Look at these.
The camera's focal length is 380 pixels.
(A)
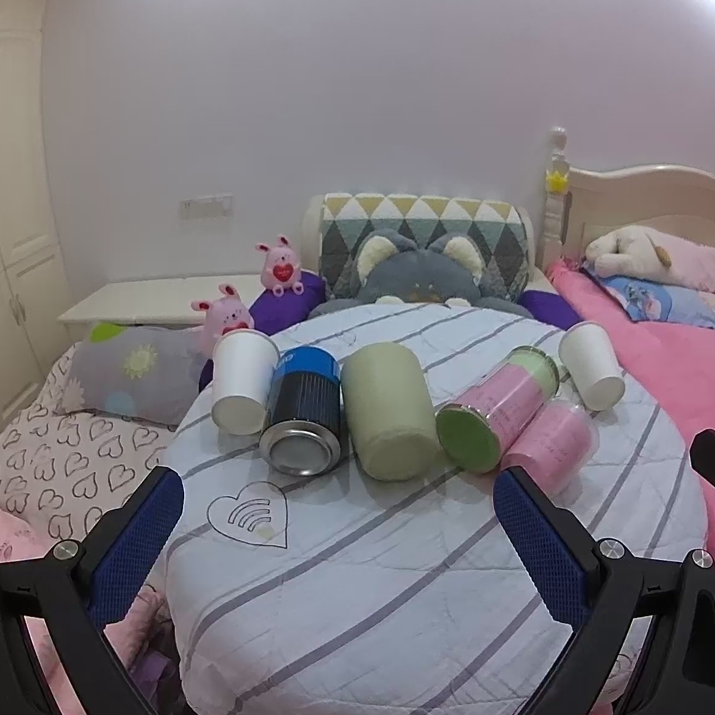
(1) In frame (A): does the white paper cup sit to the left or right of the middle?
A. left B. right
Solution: A
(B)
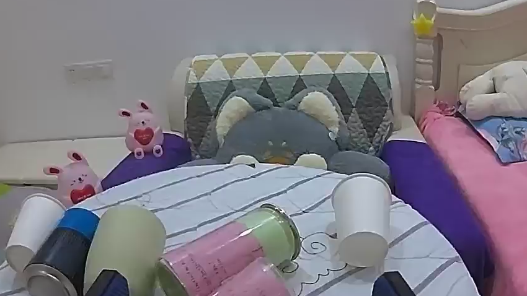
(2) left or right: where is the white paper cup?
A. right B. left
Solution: A
